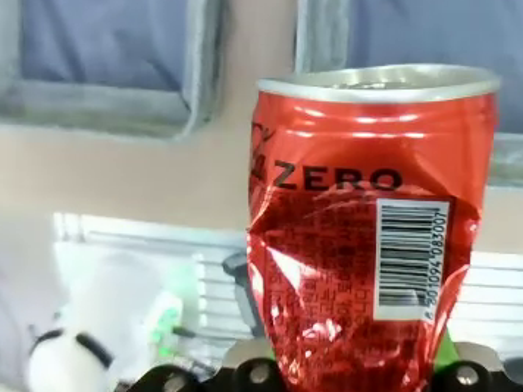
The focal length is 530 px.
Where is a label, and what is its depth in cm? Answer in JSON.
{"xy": [412, 226], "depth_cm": 9.4}
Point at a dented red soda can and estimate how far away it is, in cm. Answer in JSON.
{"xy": [369, 157], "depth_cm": 9.0}
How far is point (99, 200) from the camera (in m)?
0.574
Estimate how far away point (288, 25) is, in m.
0.495
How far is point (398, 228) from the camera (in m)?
0.094
